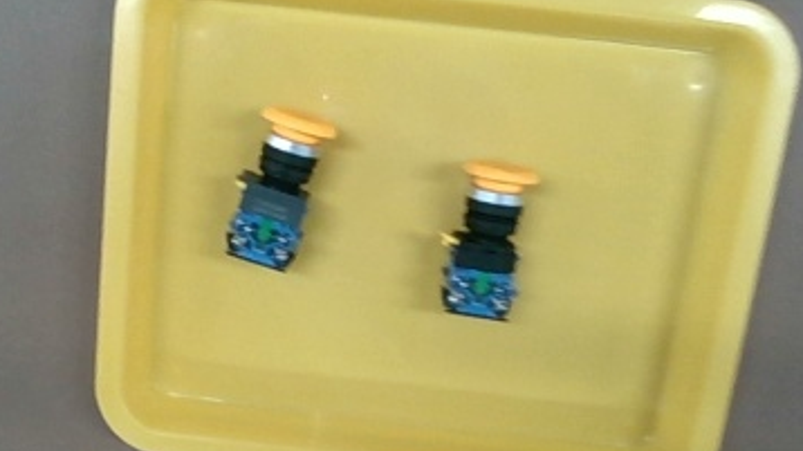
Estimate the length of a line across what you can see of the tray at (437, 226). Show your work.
Actual size ≈ 33.5 cm
Endpoints: (104, 190), (762, 262)
Size in pixels = √((762 - 104)² + (262 - 190)²) = 662 px
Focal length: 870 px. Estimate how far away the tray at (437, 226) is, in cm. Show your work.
Distance from the camera = focal length · actual size / size in pixels = 870 · 33.5 / 662 = 44.0 cm
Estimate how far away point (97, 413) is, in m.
0.499
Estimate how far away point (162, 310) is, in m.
0.482
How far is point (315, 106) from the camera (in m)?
0.456
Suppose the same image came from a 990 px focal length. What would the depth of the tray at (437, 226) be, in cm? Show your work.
Distance from the camera = focal length · actual size / size in pixels = 990 · 33.5 / 662 = 50.1 cm
